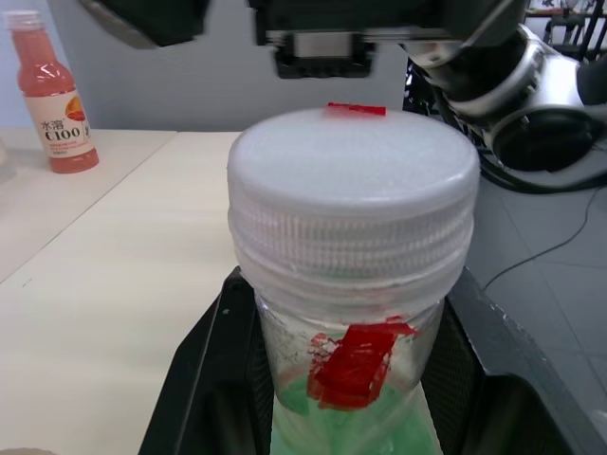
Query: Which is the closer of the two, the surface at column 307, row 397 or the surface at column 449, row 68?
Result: the surface at column 307, row 397
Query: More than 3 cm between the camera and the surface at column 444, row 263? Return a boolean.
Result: true
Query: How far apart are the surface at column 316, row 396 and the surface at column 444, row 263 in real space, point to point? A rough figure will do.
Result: roughly 3 cm
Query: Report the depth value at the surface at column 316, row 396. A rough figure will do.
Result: roughly 6 cm
